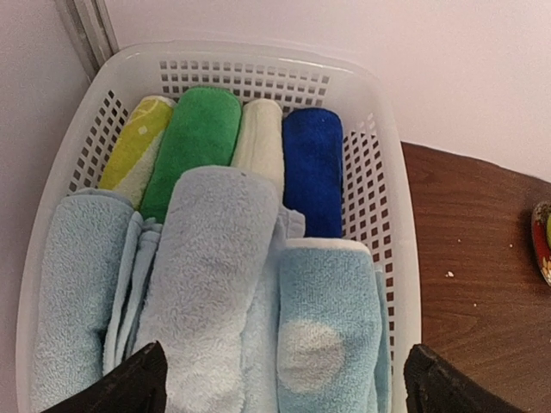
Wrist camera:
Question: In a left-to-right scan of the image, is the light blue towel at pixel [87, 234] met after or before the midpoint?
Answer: before

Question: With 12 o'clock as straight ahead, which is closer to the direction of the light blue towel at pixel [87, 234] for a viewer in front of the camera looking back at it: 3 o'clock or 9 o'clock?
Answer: 3 o'clock

